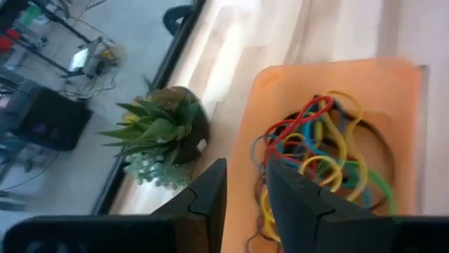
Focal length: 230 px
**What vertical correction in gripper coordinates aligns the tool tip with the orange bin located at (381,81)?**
Up by 1.2 in.

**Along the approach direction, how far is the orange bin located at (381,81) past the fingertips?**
About 3.3 in.

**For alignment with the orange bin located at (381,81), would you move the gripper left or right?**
Right.

